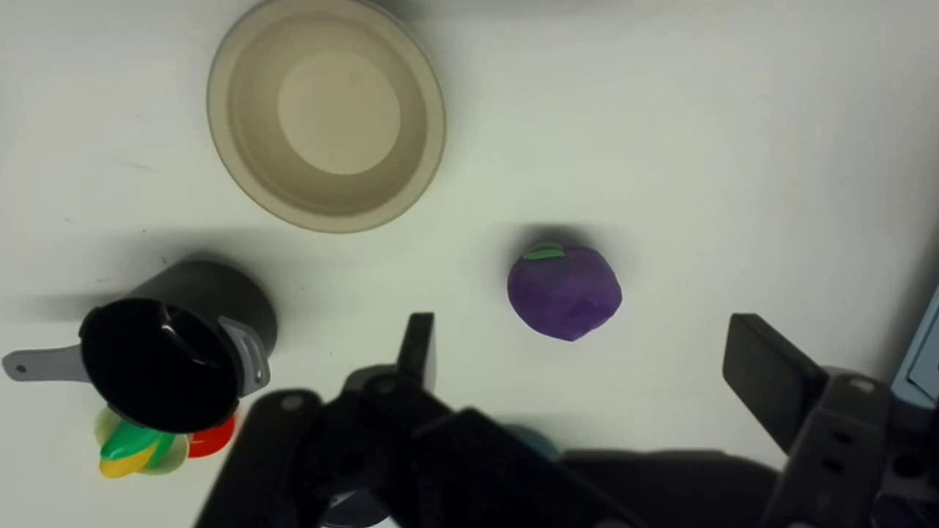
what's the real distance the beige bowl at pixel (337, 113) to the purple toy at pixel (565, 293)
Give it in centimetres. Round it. ~21 centimetres
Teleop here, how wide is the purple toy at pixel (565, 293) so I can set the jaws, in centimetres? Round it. ~8 centimetres
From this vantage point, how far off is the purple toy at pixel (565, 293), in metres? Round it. ~0.38 metres
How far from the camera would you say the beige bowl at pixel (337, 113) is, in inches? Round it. ~15 inches
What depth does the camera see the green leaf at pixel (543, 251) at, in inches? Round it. ~16 inches
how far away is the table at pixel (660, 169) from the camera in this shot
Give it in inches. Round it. ~16 inches
